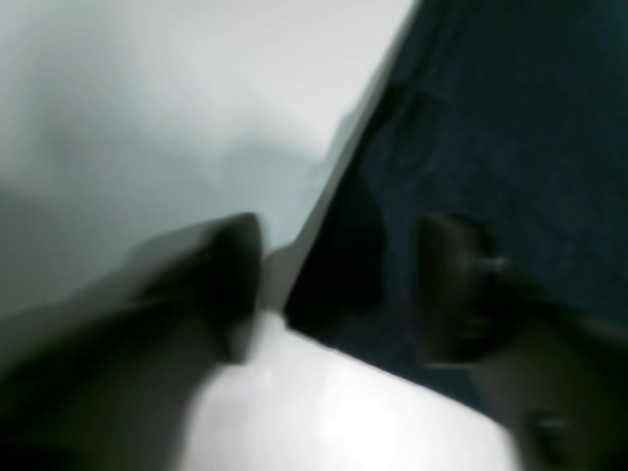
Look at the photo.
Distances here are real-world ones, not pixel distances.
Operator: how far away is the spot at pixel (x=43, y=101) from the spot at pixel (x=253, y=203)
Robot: Estimated: 68 mm.
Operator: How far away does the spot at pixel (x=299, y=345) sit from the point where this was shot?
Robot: That's 123 mm.
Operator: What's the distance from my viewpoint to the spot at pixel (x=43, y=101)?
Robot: Approximately 113 mm.
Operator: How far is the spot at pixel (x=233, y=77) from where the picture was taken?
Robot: The depth is 131 mm.
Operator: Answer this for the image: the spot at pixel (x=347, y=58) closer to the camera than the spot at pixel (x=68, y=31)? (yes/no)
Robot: no
